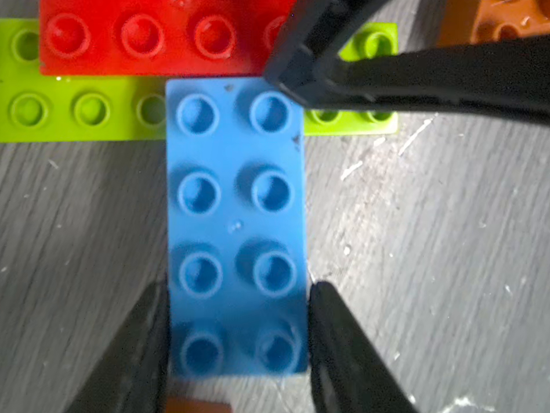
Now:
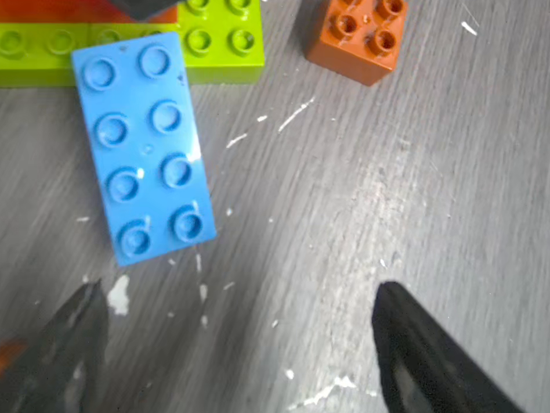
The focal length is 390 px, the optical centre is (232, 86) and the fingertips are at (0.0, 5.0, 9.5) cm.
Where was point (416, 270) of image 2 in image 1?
[543, 293]
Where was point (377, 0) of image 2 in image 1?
out of view
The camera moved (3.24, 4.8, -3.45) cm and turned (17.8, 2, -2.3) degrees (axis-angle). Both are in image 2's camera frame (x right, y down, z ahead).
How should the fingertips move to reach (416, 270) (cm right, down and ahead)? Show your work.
Same point in image 1: (543, 293)
Lens distortion: small
Corrected for the turn = (543, 293) rotated by (-17.8, -2, 2.3) degrees = (587, 492)
Shift in y = 492 - 270 = 222 px
Pixels from centre = 492 - 86 = 406 px
Depth = (focal length * move down - pixels from centre * move ahead) / shift = (390 * 4.8 - 406 * (-3.45)) / 222 = (1872 - (-1400.7)) / 222 = 3272.7 / 222 = 14.7 cm
Right of the camera: about 6.9 cm
Down from the camera: about 6.5 cm
Offset = (right, down, depth) - fingertips = (6.9, 6.5, 14.7) - (0.0, 5.0, 9.5) = (6.9, 1.5, 5.2) cm
Is that point where the fingertips would close? no
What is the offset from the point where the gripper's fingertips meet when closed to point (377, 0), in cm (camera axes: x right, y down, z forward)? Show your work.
Same point in image 1: out of view, so can't triangulate
Depth by eye: about 16.2 cm
Right of the camera: about 6.0 cm
Down from the camera: about -3.3 cm
Offset = (right, down, depth) - fingertips = (6.0, -3.3, 16.2) - (0.0, 5.0, 9.5) = (6.0, -8.3, 6.7) cm
Is that point where the fingertips would close? no
